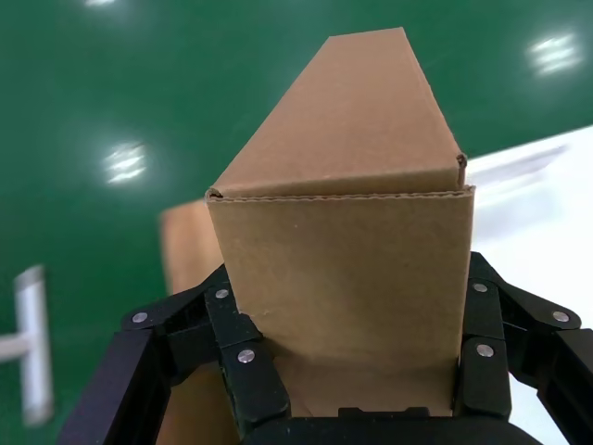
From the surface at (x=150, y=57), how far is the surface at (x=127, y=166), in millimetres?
165
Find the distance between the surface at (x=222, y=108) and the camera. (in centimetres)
59.1
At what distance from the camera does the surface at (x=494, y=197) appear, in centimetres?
51.9
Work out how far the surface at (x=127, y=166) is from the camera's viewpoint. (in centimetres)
62.2
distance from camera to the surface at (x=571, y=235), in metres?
0.499
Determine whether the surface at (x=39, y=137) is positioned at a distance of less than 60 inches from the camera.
Yes
